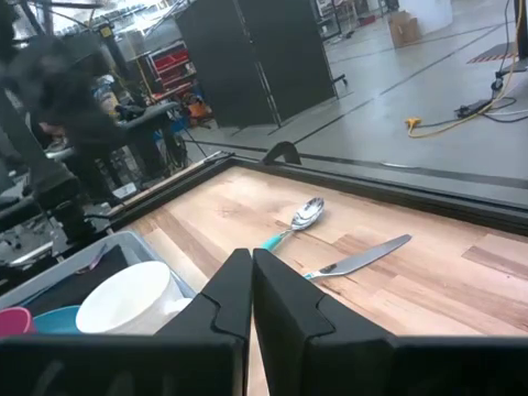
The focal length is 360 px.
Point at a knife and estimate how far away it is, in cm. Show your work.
Pixel: (358, 262)
Edges: (317, 278), (407, 241)
Size in the image = √((407 − 317)² + (278 − 241)²) = 97 px
Physical size ≈ 9.9 cm
Depth = focal length × physical size / size in the image = 360 × 9.9 / 97 = 36.7 cm
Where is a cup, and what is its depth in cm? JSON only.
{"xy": [132, 304], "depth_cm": 28.1}
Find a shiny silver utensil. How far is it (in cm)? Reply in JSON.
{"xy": [308, 213], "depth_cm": 47.0}
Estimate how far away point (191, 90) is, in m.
4.157
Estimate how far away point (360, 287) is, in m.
0.334
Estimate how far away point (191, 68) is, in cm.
407.4
